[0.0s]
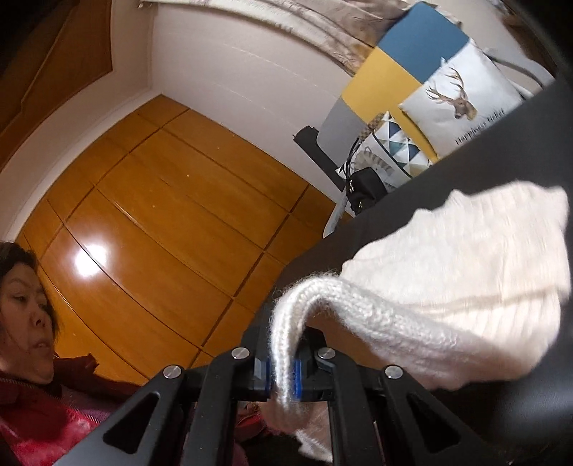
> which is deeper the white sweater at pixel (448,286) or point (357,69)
point (357,69)
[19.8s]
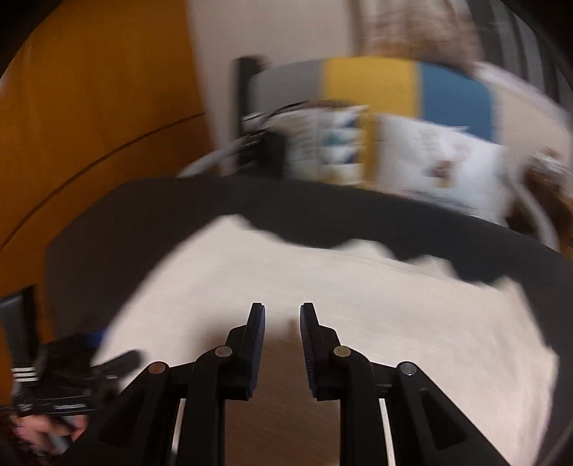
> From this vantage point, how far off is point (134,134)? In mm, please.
880mm
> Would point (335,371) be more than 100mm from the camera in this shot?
no
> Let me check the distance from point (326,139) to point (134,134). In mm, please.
1009mm
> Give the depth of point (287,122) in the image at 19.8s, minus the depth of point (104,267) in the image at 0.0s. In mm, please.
-361mm
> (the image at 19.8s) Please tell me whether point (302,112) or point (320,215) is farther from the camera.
point (302,112)
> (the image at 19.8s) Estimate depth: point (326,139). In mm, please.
704mm
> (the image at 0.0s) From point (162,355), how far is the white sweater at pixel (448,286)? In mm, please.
1435mm
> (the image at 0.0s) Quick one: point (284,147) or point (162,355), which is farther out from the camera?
point (284,147)
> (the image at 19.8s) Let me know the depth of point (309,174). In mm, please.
804mm
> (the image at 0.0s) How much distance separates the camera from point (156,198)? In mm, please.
1385mm
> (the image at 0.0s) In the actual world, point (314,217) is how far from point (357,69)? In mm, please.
1186mm
